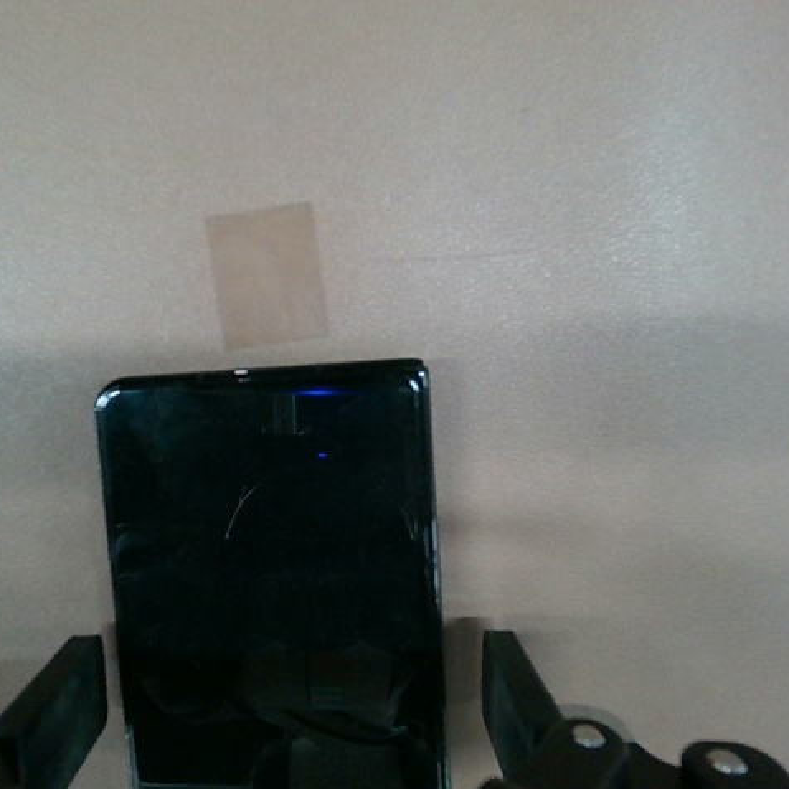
How far does the black phone @ (271,491) lie from the point of view of this shot? Answer: 0.13 metres
How much should the claw move across and up or down to aim at the black phone @ (271,491)? Answer: left: 0.00 metres; up: 0.05 metres
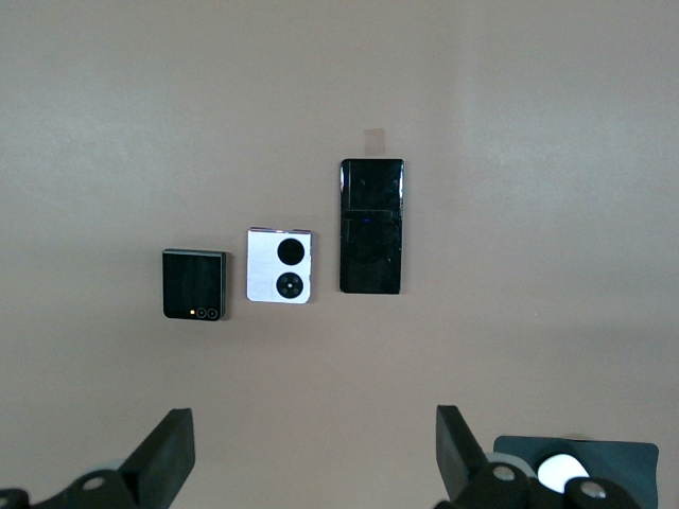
How far does the black phone @ (371,182) lie from the point of view of this shot? Answer: 0.47 metres
How much should the claw move across and up or down to aim at the black phone @ (371,182)? Answer: right: 0.04 metres; up: 0.12 metres
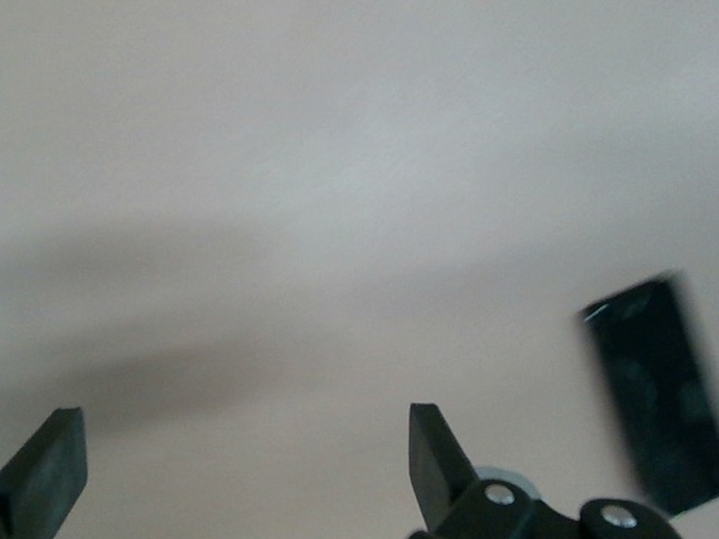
How far does the black phone @ (637,326) lie from the point of view of this shot? Answer: 0.38 metres
